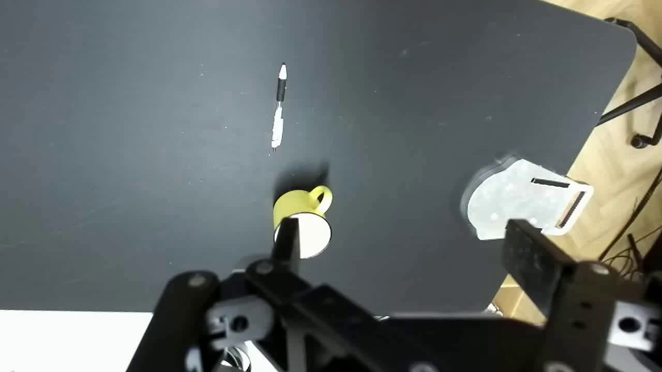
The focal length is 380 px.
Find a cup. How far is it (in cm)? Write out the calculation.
Pixel: (300, 205)
Edges: (303, 190), (303, 258)
Apparent size = 258 − 190 = 68 px
Actual size ≈ 11.7 cm
Depth = focal length × actual size ÷ apparent size = 380 × 11.7 ÷ 68 = 65.4 cm
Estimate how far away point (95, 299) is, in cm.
70.7
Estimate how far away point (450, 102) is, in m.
0.653
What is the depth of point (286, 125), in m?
0.611
